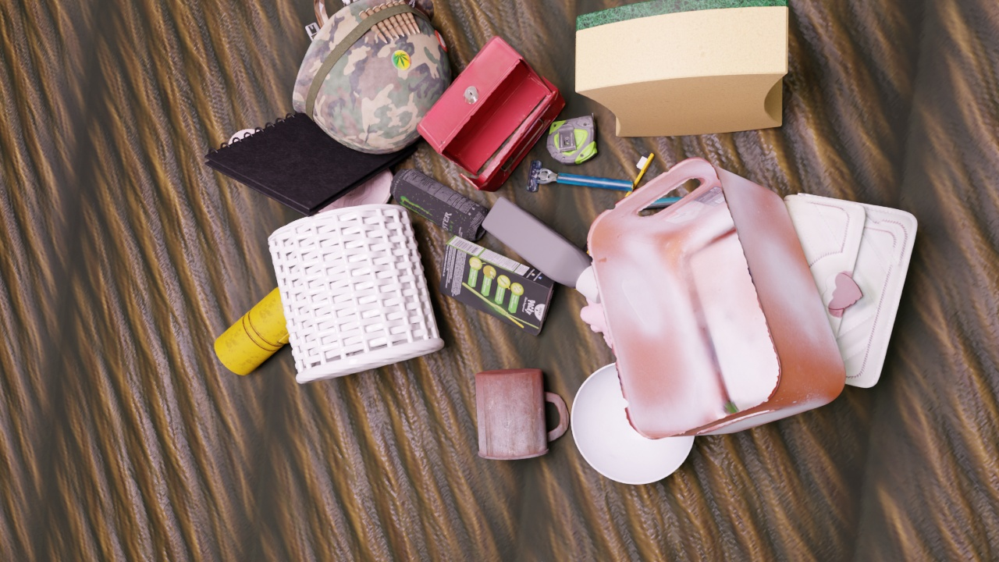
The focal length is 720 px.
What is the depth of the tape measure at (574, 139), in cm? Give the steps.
Edges: (546, 139), (595, 139)
Real span across the view ≈ 6.3 cm
Span in the image = 595 − 546 = 49 px
Distance from the camera = focal length × real span ÷ span in the image = 720 × 6.3 ÷ 49 = 92.6 cm
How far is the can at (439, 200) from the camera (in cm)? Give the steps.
Edges: (392, 180), (484, 231)
Real span across the view ≈ 14.1 cm
Span in the image = √((484 − 392)² + (231 − 180)²) = 105 px
Distance from the camera = focal length × real span ÷ span in the image = 720 × 14.1 ÷ 105 = 96.7 cm
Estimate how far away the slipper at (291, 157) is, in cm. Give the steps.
Edges: (208, 153), (316, 207)
Real span across the view ≈ 17.1 cm
Span in the image = √((316 − 208)² + (207 − 153)²) = 121 px
Distance from the camera = focal length × real span ÷ span in the image = 720 × 17.1 ÷ 121 = 101.8 cm
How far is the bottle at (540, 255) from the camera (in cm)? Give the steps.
Edges: (485, 217), (599, 297)
Real span across the view ≈ 17.1 cm
Span in the image = √((599 − 485)² + (297 − 217)²) = 139 px
Distance from the camera = focal length × real span ÷ span in the image = 720 × 17.1 ÷ 139 = 88.6 cm
